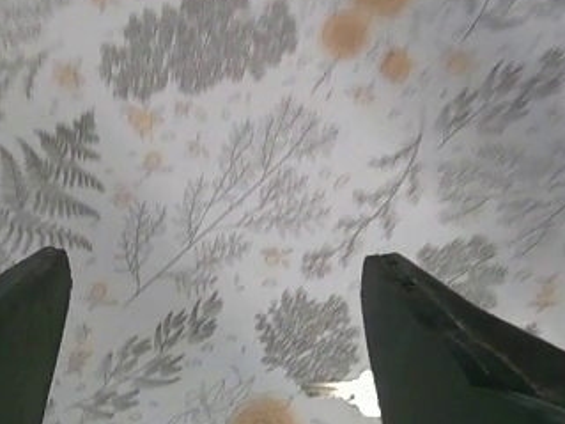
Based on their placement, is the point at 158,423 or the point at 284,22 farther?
the point at 284,22

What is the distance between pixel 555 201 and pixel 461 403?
0.37 metres

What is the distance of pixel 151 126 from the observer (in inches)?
17.04

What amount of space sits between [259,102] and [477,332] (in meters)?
0.35

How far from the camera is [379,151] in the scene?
43.3cm

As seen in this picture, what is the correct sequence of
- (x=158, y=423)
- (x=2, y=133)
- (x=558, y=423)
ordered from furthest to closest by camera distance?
1. (x=2, y=133)
2. (x=158, y=423)
3. (x=558, y=423)

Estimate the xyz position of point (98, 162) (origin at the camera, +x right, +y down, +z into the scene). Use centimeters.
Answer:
(-11.7, -3.2, 42.8)

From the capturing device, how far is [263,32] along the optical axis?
17.52 inches

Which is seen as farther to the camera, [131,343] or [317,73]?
[317,73]

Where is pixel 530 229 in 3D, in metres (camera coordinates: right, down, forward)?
(0.148, 0.010, 0.427)

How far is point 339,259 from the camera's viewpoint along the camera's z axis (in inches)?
16.58

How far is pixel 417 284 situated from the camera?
12.3 cm

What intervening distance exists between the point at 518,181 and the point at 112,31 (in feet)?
0.90

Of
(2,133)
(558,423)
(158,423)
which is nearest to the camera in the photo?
(558,423)

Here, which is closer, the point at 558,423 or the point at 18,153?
the point at 558,423

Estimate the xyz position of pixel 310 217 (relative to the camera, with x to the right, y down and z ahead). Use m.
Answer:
(0.017, 0.003, 0.425)

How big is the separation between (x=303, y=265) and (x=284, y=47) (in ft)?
0.46

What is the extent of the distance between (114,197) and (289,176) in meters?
0.11

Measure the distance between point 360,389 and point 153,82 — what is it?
22.8cm

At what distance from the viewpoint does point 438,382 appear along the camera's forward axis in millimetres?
102

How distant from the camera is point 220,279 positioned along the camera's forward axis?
16.45 inches

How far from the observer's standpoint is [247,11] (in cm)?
44.7

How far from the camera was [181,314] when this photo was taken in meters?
0.41
